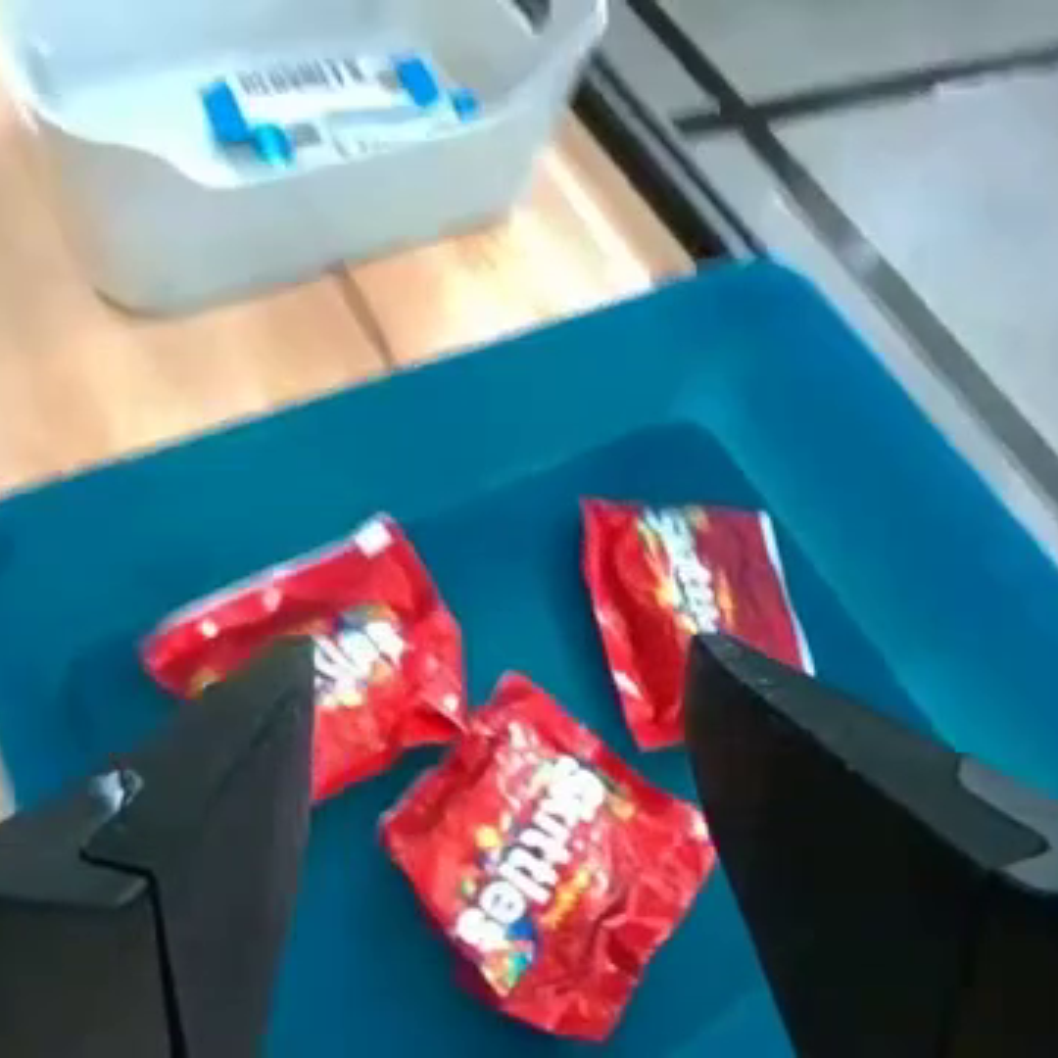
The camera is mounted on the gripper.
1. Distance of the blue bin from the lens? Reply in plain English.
The blue bin sits 0.329 m from the camera.
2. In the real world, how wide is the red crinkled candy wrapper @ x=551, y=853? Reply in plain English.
The red crinkled candy wrapper @ x=551, y=853 is approximately 0.071 m in width.
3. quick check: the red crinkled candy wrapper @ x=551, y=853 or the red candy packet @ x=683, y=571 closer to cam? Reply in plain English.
Checking the red crinkled candy wrapper @ x=551, y=853 against the red candy packet @ x=683, y=571, the one with less depth is the red crinkled candy wrapper.
